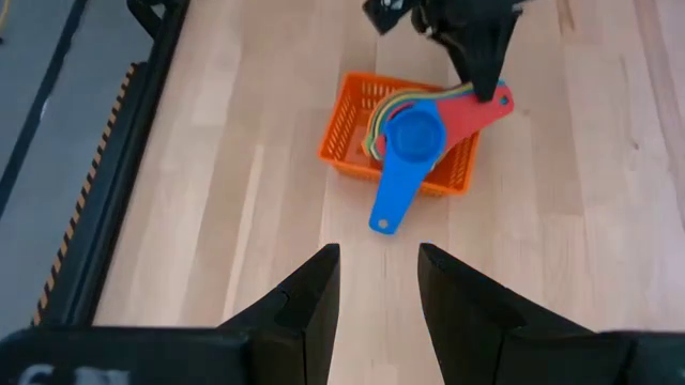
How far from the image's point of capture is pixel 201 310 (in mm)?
369

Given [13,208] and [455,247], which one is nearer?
[455,247]

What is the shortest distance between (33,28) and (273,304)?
2.475 meters

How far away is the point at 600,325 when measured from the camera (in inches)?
13.05

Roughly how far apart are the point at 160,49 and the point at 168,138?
0.137 m

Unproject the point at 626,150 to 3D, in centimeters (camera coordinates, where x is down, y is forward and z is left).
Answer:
(-5.2, 38.7, -31.7)

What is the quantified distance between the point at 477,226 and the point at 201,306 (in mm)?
310

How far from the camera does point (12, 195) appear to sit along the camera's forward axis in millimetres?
1435

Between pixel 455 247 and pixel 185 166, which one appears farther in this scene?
pixel 185 166

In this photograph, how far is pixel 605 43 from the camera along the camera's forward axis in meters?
0.436

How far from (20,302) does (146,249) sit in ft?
4.450

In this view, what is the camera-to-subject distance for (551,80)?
0.424 metres

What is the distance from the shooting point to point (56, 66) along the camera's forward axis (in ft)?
5.432

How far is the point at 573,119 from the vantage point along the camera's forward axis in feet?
1.329

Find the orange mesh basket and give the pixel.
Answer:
(353, 135)

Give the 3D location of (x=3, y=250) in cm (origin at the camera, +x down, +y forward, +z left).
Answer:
(21.6, 135.3, 134.7)

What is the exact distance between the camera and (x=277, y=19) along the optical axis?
49.7cm

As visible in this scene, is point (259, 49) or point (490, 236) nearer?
point (490, 236)
